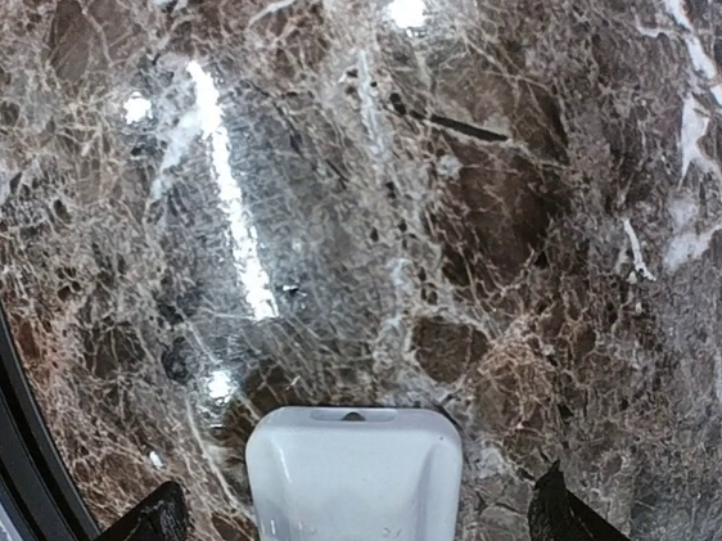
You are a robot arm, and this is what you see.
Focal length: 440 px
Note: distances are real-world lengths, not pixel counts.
Point (454, 135) lies at a distance from point (260, 79) of about 4.5 cm.
distance from point (86, 82) to point (30, 235) is roughly 4.7 cm
Looking through the camera, point (265, 539) is about 9.0 cm away.
